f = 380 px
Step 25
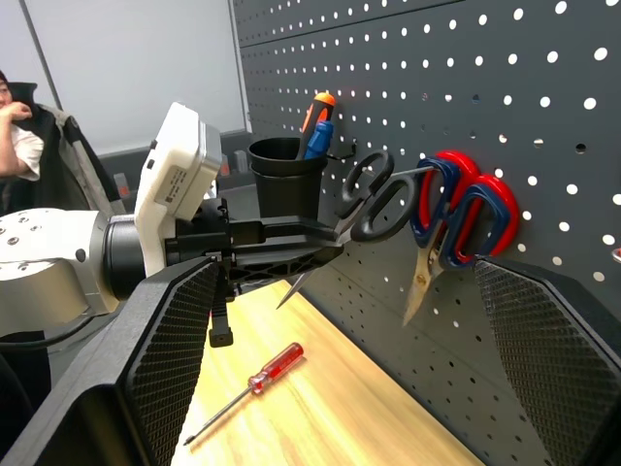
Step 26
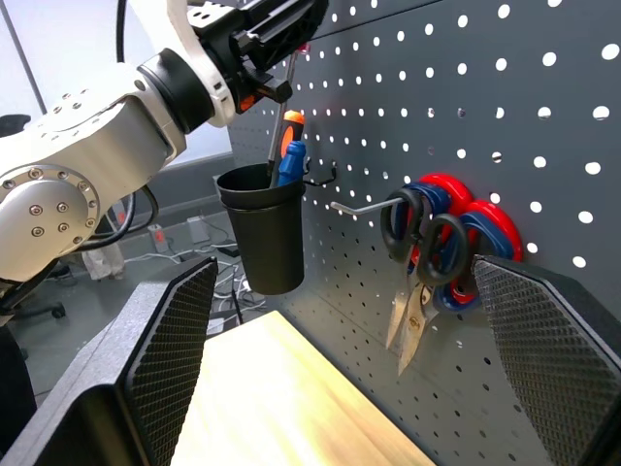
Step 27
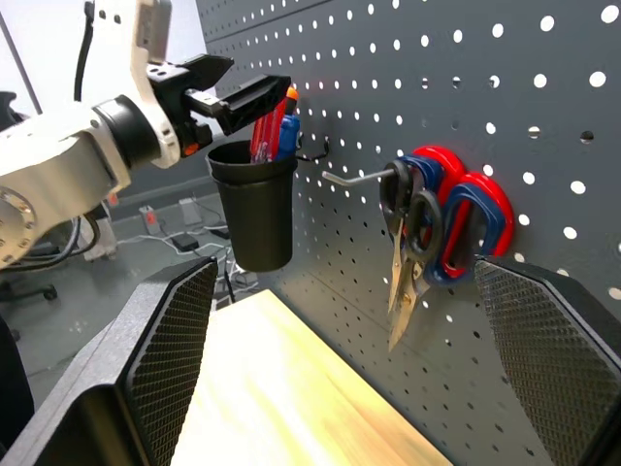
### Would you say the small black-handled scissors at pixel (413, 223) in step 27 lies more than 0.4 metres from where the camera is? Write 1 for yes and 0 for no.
0

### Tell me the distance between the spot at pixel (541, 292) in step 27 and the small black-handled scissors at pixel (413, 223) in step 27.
Straight line: 0.157 metres.

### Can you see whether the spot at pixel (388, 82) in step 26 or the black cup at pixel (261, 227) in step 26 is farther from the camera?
The black cup at pixel (261, 227) in step 26.

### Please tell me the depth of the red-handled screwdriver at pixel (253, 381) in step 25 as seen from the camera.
About 0.457 metres.

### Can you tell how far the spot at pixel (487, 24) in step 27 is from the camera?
Looks like 0.180 metres.

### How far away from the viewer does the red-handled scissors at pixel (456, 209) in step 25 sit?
Somewhere near 0.268 metres.

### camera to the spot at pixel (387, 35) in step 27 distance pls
Close to 0.236 metres.

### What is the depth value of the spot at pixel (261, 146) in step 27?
The camera is 0.328 metres from the spot at pixel (261, 146) in step 27.

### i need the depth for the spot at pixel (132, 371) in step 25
Its depth is about 0.061 metres.

